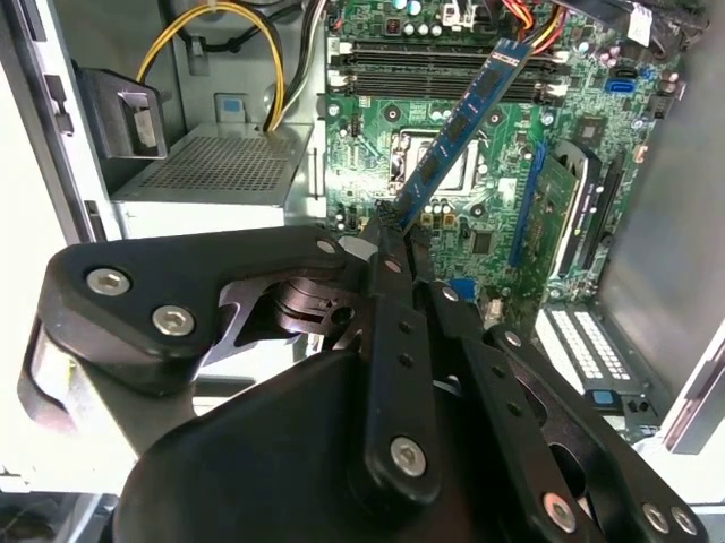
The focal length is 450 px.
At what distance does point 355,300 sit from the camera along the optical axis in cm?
11.3

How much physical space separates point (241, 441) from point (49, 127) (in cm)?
18.3

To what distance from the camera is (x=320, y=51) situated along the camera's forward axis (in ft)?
1.011

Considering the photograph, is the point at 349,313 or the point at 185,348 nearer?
the point at 185,348

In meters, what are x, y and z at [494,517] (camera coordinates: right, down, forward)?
(0.021, 0.038, 0.068)

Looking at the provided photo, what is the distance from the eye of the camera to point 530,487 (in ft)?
0.218

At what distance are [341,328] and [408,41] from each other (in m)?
0.250

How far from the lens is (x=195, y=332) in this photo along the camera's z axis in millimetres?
73

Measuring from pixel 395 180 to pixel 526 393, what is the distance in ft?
0.867

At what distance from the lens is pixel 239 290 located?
92 mm

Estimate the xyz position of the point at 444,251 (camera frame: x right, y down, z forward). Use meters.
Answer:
(0.072, -0.015, 0.386)

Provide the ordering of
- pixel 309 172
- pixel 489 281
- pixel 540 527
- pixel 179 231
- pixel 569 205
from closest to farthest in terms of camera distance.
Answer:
1. pixel 540 527
2. pixel 179 231
3. pixel 569 205
4. pixel 309 172
5. pixel 489 281

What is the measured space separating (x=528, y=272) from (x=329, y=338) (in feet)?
0.898

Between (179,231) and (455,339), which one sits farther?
(179,231)

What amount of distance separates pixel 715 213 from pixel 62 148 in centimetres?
35.9

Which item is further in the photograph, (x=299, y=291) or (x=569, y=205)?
(x=569, y=205)

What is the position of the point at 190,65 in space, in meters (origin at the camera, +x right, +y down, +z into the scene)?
(-0.122, -0.147, 0.320)

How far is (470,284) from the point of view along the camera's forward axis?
399 mm

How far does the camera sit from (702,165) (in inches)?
11.24

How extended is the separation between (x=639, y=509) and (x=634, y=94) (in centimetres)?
32.3

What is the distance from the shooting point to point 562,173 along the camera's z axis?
0.295 metres

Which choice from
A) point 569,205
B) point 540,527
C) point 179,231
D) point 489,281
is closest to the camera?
point 540,527

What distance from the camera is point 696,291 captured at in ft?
0.953
